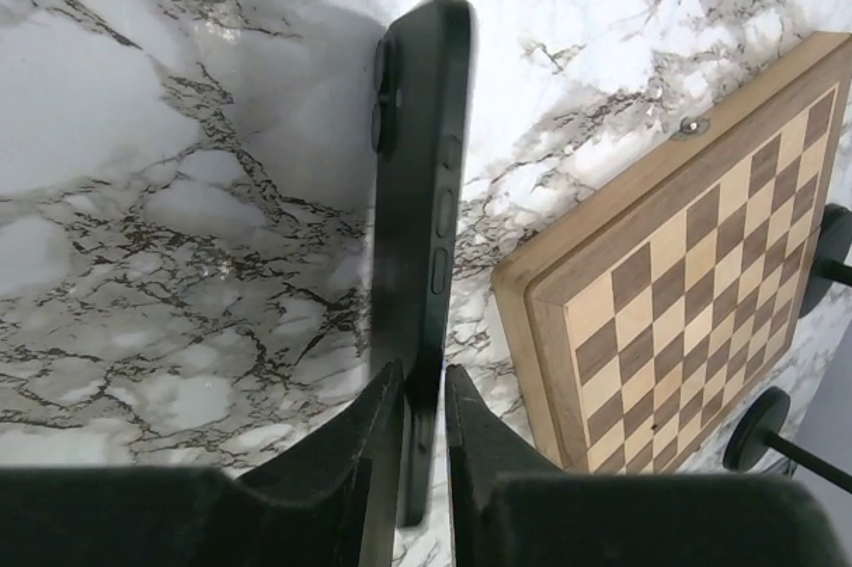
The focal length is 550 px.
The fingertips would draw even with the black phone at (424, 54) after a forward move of 53 millimeters.
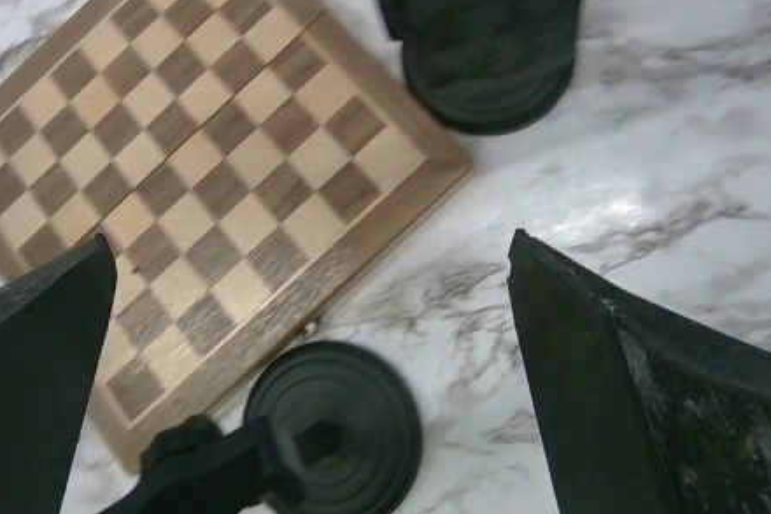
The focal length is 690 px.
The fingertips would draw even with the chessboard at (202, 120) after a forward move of 242 millimeters.
